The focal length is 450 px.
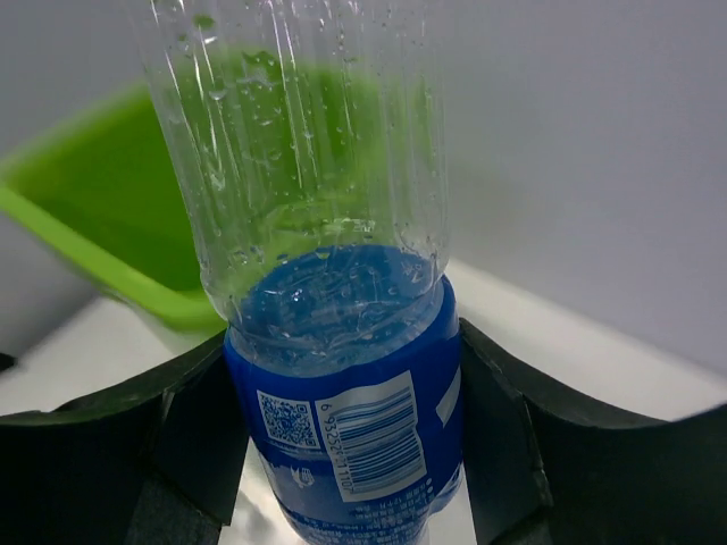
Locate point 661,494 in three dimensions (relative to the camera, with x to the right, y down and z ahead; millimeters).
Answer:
(28, 22, 43)

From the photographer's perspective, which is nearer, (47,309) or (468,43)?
(468,43)

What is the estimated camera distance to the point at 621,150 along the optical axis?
1.530ft

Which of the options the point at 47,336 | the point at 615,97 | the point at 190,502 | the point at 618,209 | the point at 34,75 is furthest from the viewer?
the point at 47,336

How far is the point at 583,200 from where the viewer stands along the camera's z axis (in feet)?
1.756

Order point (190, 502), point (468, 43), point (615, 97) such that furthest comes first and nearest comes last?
point (468, 43), point (615, 97), point (190, 502)

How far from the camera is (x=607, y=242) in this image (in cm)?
55.7

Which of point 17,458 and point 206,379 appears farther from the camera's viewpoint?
point 206,379

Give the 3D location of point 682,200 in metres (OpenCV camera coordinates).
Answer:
(0.326, -0.073, 0.465)

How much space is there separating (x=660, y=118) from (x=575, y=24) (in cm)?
12.2

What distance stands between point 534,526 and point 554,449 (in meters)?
0.022

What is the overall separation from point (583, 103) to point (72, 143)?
0.509 m

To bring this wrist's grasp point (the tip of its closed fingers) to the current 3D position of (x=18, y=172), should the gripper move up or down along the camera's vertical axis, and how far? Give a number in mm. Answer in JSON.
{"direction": "up", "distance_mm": 105}

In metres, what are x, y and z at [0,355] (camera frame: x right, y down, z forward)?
(-0.582, 0.136, 0.688)

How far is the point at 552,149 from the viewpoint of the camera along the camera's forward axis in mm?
513

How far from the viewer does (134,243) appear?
0.503 m

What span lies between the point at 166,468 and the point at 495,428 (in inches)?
2.52

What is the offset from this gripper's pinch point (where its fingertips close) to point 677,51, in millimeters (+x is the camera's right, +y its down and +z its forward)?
(268, -207, 231)

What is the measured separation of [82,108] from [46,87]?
2.13 inches

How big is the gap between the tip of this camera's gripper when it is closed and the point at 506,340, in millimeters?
541

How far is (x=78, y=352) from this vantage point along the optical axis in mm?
702

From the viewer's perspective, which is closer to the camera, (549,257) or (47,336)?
(549,257)

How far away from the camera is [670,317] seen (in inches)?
22.76

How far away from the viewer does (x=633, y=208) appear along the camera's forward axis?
0.504 metres

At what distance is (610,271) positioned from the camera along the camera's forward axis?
1.918ft

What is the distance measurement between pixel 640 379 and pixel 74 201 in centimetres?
70.3

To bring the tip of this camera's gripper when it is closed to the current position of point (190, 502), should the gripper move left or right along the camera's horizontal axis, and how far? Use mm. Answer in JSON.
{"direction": "left", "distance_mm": 32}
